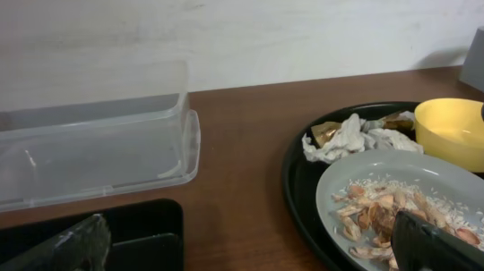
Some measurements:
Does aligning the hand with the grey-green plate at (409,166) involve moving right? (yes/no)
Answer: yes
Is the black tray at (301,173) located on the left relative to the gripper in this image? (yes/no)
Answer: no
What is the forward (approach-axis) distance from the jaw tips to the grey-green plate? [inches] Leave out the unit.
Answer: 8.7
At what distance from the camera does the black tray at (301,173) appear? [inches] Leave out the unit.
Answer: 14.3
